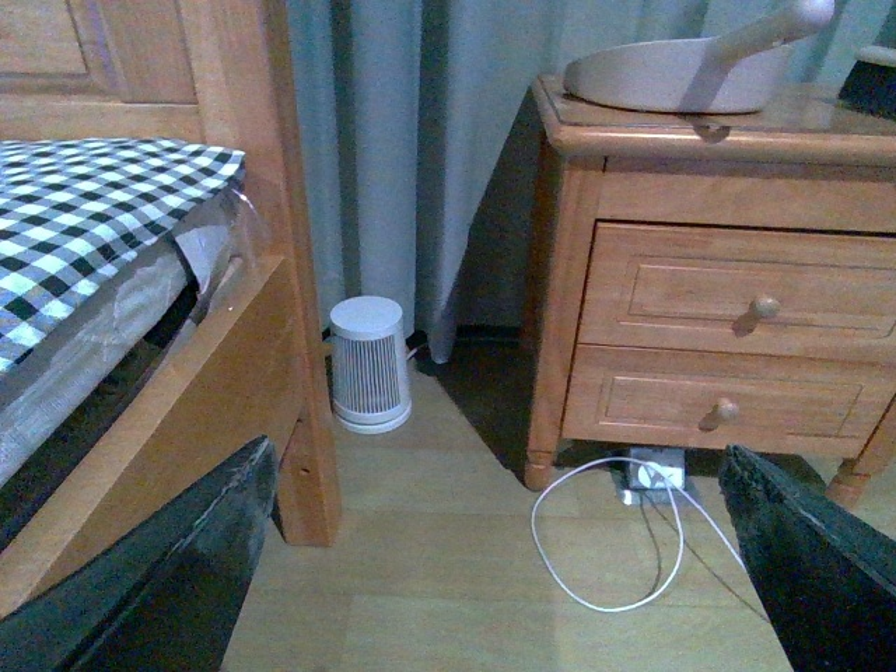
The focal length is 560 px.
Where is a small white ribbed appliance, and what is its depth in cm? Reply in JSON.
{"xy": [371, 363], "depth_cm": 86.3}
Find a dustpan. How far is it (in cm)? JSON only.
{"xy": [675, 73], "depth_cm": 53.6}
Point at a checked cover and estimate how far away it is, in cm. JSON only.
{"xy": [98, 210], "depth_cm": 30.5}
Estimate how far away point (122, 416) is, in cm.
29.3
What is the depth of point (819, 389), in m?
0.65
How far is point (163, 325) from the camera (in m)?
0.37
